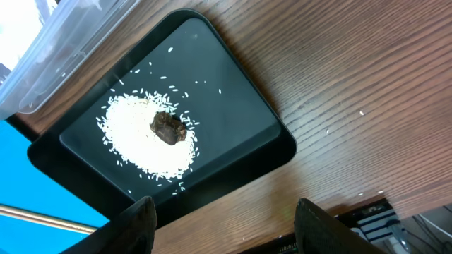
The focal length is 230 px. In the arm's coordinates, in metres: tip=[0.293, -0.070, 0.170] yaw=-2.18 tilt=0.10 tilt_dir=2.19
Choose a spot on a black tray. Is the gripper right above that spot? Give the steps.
Black tray: at (247, 144)
Spot straight below the gripper: (230, 77)
Gap right in the picture: about 0.023 m
Gap up in the picture: about -0.085 m
Picture right, in the arm's axes = (cos(yaw), sin(yaw)) = (cos(-2.18), sin(-2.18)) = (-0.572, -0.820)
Picture up, in the arm's axes = (-sin(yaw), cos(yaw)) = (0.820, -0.572)
Move = gap right * picture right + gap up * picture up = 0.023 * (-0.572, -0.820) + (-0.085) * (0.820, -0.572) = (-0.083, 0.030) m
Target = tip + move = (0.293, -0.070) + (-0.083, 0.030) = (0.210, -0.040) m
Distance to move = sqrt((-0.083)^2 + 0.030^2) = 0.088 m
Lined up (within 0.02 m)? 0.088 >= 0.02, so no
